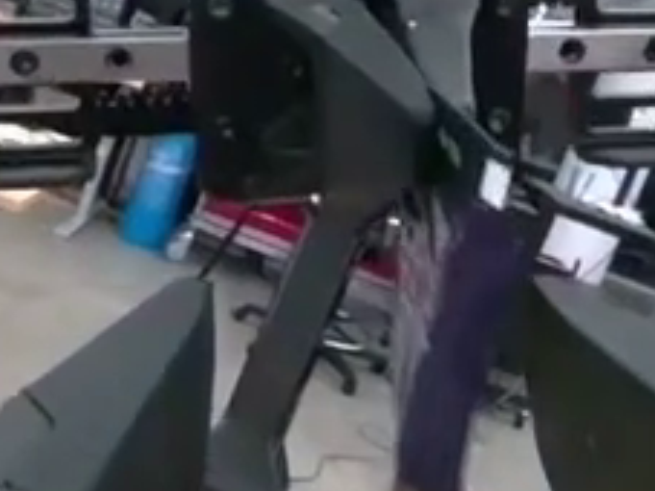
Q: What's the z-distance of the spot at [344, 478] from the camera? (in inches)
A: 119.7 inches.
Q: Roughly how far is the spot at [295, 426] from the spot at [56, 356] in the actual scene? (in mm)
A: 844 millimetres.
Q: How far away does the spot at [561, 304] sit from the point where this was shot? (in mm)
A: 96 millimetres.
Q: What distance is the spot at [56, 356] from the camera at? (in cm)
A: 300.0 centimetres.
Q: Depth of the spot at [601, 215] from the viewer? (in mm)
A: 3854 millimetres.
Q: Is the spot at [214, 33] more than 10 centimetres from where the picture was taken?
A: Yep.
